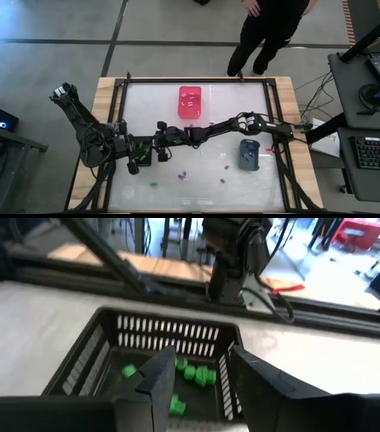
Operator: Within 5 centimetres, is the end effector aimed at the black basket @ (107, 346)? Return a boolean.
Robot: false
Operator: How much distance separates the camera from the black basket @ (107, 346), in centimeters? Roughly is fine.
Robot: 22 centimetres
